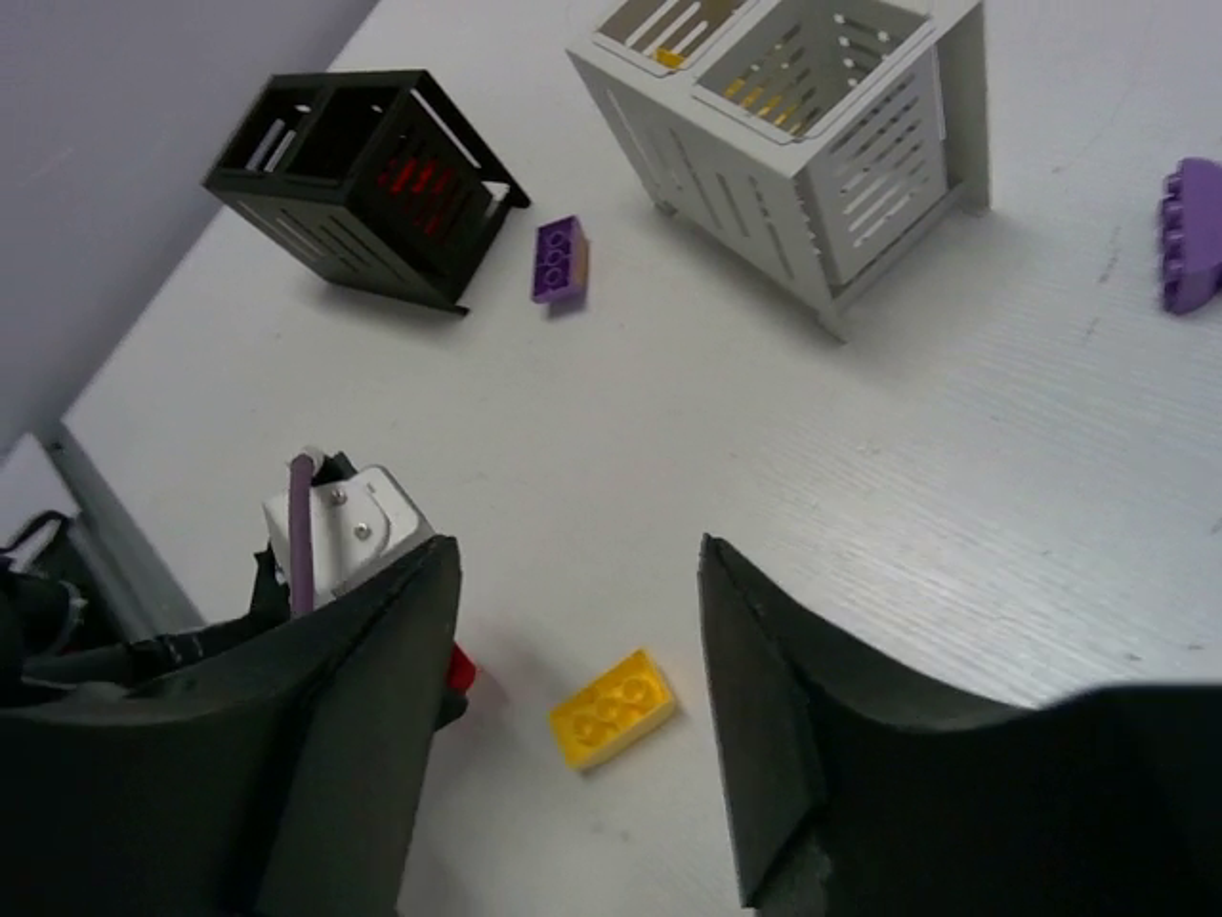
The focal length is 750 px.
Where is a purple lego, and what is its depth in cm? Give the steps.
Position in the image: (1194, 186)
Edges: (1191, 159), (1191, 310)
Size in the image = 310 - 159 = 151 px
Physical size ≈ 6.8 cm
Depth = focal length * physical size / size in the image = 750 * 6.8 / 151 = 33.8 cm
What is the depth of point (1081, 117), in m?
0.402
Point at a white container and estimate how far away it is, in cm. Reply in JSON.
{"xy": [875, 86], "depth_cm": 30.5}
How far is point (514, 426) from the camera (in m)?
0.499
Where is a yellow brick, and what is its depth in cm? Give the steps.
Position in the image: (625, 702)
Edges: (562, 748), (663, 677)
Size in the image = sqrt((663 - 562)^2 + (748 - 677)^2) = 123 px
Physical size ≈ 6.3 cm
Depth = focal length * physical size / size in the image = 750 * 6.3 / 123 = 38.4 cm
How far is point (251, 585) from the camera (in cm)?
55.7
